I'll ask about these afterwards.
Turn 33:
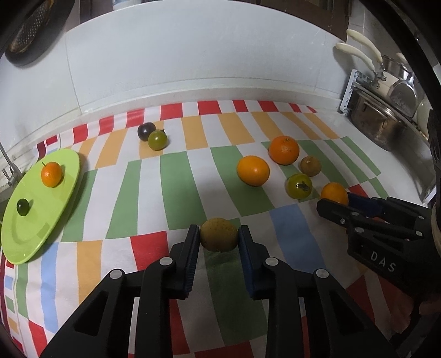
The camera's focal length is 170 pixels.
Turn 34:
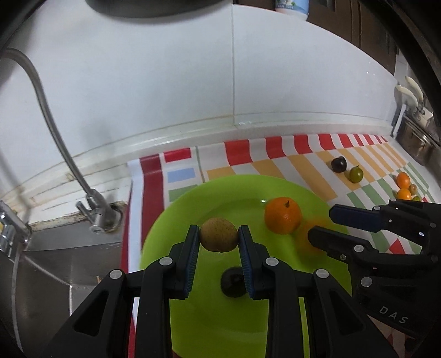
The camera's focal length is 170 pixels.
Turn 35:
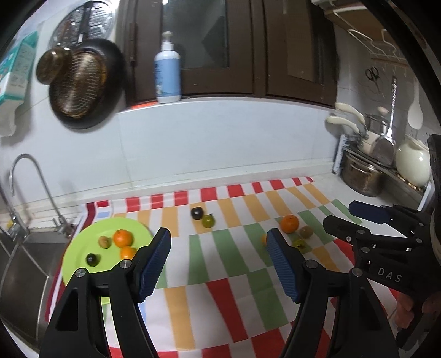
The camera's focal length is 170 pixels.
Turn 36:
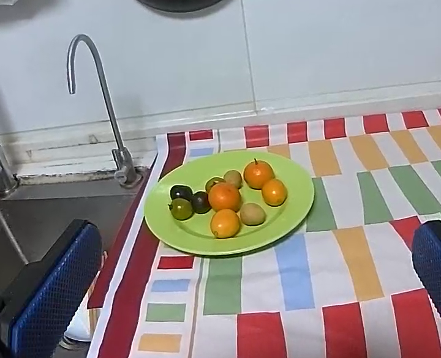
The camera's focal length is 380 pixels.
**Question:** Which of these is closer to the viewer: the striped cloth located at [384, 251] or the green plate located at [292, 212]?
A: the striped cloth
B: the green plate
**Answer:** A

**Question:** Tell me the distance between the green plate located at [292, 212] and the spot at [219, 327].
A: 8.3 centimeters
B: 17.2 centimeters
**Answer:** B

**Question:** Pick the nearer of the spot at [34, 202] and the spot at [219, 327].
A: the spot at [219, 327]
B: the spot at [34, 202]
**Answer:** A

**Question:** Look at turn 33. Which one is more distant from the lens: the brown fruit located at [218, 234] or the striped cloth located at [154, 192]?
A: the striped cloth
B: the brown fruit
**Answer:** A

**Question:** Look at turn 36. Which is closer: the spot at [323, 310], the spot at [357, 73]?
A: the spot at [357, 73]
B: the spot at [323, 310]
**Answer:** B

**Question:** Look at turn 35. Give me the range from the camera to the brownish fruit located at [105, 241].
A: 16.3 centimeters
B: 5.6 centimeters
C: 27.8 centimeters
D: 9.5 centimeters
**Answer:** C

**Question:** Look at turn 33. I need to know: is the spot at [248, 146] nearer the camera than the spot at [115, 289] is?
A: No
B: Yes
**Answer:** A

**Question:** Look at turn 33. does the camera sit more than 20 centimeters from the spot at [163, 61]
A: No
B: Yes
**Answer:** B

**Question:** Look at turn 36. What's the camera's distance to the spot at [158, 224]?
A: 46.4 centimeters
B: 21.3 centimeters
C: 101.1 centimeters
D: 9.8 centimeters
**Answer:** A

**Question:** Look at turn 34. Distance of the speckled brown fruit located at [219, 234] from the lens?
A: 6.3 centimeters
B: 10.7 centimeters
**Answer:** B

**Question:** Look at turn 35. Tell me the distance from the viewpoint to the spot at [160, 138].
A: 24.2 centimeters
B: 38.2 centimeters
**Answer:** B

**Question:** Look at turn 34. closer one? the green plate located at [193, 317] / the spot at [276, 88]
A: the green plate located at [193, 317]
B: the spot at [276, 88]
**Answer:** A

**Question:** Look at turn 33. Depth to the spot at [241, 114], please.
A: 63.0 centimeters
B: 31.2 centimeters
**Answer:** B

